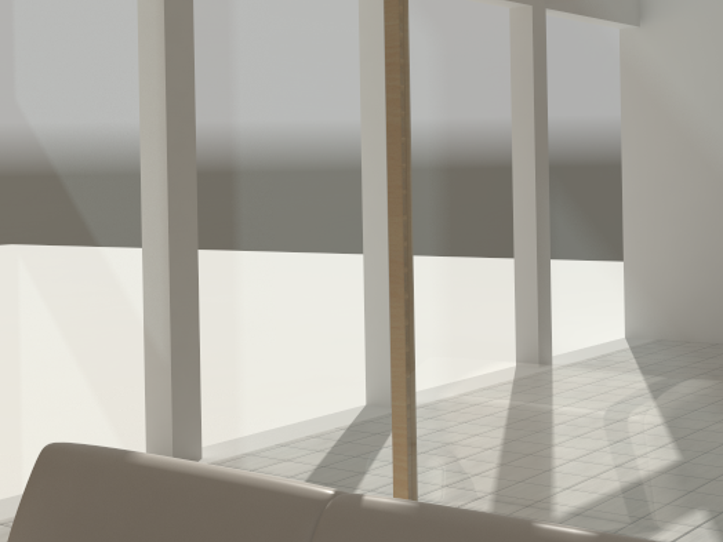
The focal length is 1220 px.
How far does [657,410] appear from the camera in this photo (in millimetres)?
2779

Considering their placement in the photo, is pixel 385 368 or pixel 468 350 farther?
pixel 385 368

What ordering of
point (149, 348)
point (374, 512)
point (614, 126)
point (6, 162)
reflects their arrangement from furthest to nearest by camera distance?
point (6, 162) → point (149, 348) → point (614, 126) → point (374, 512)

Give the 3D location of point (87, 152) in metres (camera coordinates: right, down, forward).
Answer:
(-0.89, -0.39, 4.02)

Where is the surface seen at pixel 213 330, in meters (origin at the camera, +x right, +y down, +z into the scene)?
(-0.44, 0.17, 3.71)

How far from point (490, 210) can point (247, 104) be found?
2.97ft

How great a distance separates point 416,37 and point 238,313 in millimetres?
1017

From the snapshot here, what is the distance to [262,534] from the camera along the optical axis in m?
2.41

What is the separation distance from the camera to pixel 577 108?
2847mm

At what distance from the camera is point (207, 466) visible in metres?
2.62

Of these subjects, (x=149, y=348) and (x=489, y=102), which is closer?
(x=489, y=102)

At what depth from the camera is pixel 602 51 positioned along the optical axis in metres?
2.79

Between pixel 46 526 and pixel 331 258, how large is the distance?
1045 mm

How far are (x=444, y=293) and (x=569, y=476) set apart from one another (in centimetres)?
55

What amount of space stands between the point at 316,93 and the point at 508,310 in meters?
0.85

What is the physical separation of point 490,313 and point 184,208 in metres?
1.15

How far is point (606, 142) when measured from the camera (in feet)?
9.21

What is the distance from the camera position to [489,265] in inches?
120

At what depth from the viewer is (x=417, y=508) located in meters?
2.26

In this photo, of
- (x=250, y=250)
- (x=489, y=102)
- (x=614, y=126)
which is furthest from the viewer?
(x=250, y=250)

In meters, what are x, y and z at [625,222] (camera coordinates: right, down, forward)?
(0.61, -0.11, 2.79)

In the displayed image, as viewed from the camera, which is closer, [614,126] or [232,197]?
[614,126]

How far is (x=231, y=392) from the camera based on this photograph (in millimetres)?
3676
